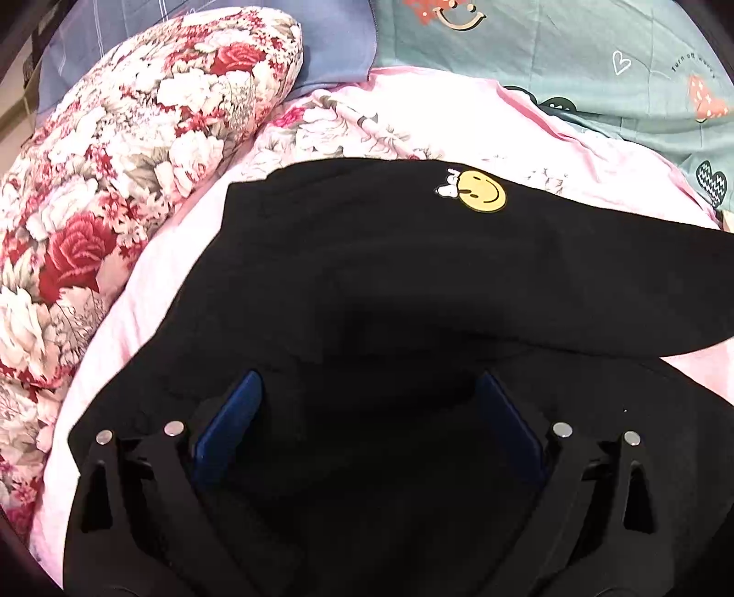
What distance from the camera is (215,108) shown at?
0.214 metres

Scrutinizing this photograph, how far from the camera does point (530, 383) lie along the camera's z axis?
0.112m

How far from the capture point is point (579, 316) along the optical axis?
12.6 cm

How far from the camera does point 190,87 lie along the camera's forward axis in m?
0.191

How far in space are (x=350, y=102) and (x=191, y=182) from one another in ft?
0.784

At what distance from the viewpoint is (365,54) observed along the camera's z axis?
30.6cm

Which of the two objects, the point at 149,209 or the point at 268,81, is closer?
the point at 149,209

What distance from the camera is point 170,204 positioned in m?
0.205

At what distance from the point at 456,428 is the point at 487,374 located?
0.027 metres

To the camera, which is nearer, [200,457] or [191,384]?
[200,457]

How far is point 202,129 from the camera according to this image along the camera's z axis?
209 mm

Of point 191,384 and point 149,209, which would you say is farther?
point 149,209

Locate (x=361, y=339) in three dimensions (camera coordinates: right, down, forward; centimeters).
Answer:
(-0.2, 2.2, 13.0)

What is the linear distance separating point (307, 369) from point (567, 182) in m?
0.300

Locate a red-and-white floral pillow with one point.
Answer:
(129, 156)

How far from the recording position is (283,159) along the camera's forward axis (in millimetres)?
251

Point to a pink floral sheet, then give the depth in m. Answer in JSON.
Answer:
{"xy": [413, 120], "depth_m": 0.293}

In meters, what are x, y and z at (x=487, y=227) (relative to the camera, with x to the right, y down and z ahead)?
(0.081, -0.044, 0.173)

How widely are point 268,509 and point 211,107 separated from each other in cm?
32.8
